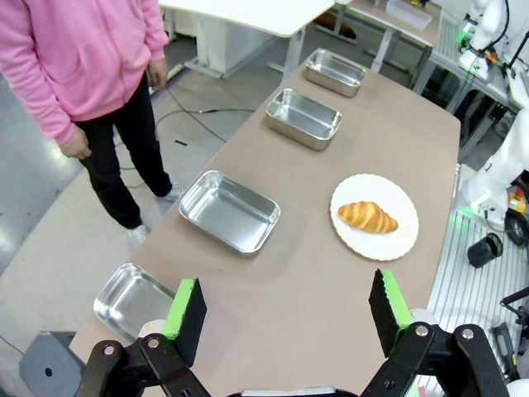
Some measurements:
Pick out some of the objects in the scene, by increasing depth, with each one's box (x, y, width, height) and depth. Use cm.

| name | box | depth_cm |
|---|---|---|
| metal tray | [93, 263, 82, 79] | 52.8 |
| croissant | [338, 202, 60, 31] | 62.2 |
| metal tray | [179, 170, 101, 84] | 63.6 |
| white plate | [330, 174, 89, 87] | 69.5 |
| black cup | [467, 233, 36, 35] | 73.2 |
| metal tray | [266, 89, 76, 62] | 80.1 |
| metal tray | [304, 50, 62, 48] | 92.8 |

